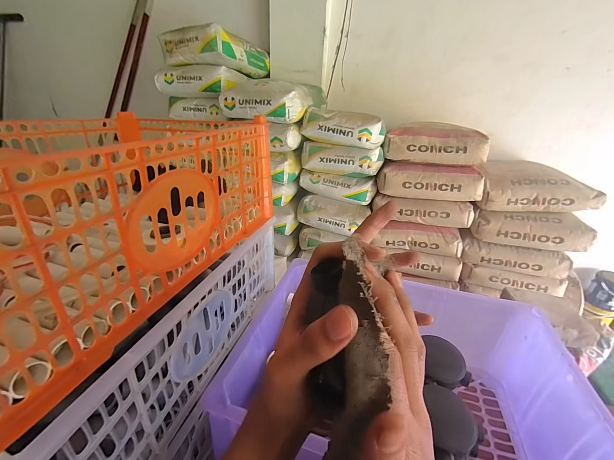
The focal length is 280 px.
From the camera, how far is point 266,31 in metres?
1.614

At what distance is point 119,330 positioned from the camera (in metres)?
0.216

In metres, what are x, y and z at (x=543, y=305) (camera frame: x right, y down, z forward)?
(0.818, 0.263, 0.968)

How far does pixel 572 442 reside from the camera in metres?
0.330

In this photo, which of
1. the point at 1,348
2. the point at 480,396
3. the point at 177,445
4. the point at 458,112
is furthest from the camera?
the point at 458,112

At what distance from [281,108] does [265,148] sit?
2.671 ft

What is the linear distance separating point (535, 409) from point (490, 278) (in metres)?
0.965

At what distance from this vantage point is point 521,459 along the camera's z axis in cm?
41.2

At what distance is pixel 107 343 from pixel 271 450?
145mm

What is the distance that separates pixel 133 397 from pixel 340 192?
1140 millimetres

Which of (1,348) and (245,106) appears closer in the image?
(1,348)

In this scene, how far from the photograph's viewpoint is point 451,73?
1513mm

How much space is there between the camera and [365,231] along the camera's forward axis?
0.224m

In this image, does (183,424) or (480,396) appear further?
(480,396)

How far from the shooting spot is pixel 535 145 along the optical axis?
5.185ft

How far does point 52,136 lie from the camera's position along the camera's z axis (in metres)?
0.374

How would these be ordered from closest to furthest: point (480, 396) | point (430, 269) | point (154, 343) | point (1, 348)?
point (1, 348), point (154, 343), point (480, 396), point (430, 269)

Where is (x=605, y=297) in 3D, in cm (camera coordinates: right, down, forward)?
(165.6, 37.4, 155.4)

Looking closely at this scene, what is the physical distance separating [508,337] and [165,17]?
237.5 centimetres

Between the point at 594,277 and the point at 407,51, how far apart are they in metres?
1.663

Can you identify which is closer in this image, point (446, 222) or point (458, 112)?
point (446, 222)

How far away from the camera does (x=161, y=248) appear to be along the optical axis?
250 mm

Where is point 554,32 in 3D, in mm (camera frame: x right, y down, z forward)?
(1165, -933, 1324)
